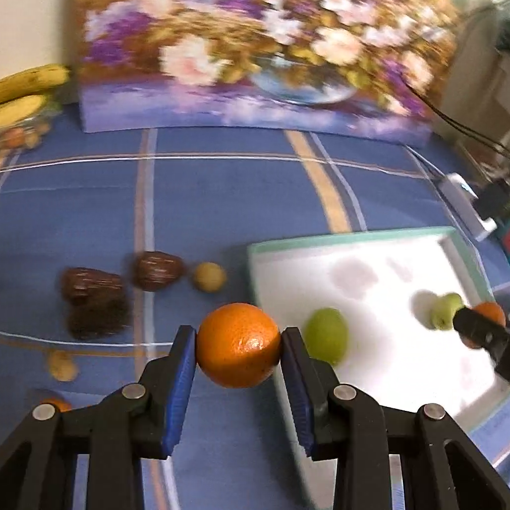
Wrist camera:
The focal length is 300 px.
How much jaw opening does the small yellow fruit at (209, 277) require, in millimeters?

That'd be about 28mm.

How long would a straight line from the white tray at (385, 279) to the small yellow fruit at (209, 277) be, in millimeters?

It comes to 188mm.

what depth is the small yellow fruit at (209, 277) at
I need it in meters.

The depth is 0.253m.

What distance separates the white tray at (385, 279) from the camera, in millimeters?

It's 297mm away.

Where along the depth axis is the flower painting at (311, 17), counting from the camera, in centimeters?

That's 30.1cm.

